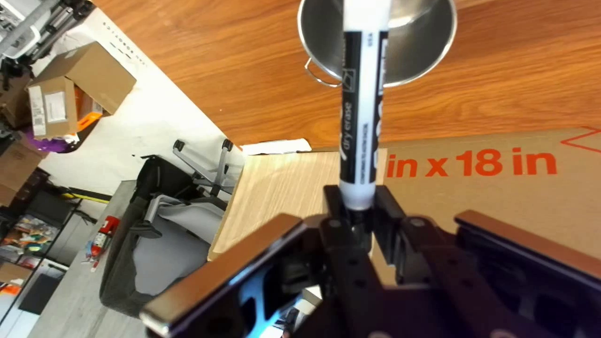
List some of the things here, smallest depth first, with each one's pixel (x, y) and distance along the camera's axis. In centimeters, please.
1. metal pot: [421, 32]; 25.1 cm
2. large cardboard box: [547, 184]; 30.7 cm
3. light wooden board: [268, 186]; 48.3 cm
4. large cardboard box: [89, 68]; 141.6 cm
5. light wooden board: [75, 309]; 245.5 cm
6. red fire extinguisher: [99, 243]; 261.2 cm

